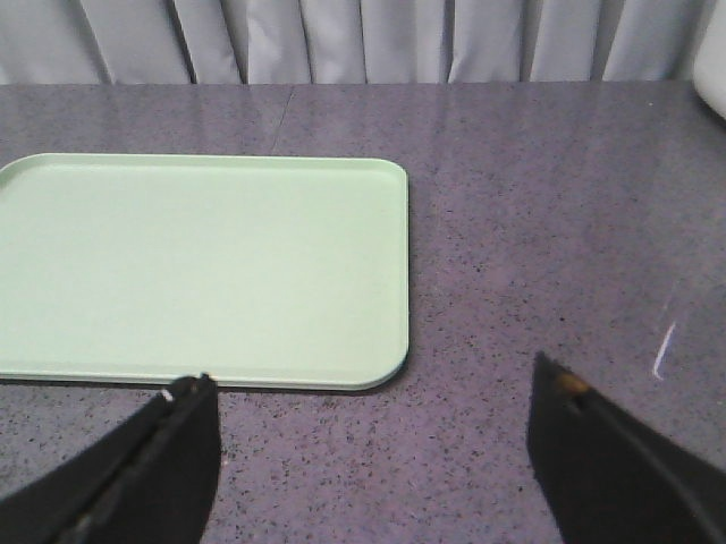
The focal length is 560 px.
* **sensor-to-surface at column 112, row 523 distance (millimeters):** 73
* **sensor-to-surface at column 698, row 33 distance (millimeters):** 649
* **sensor-to-surface at column 678, row 155 distance (millimeters):** 539
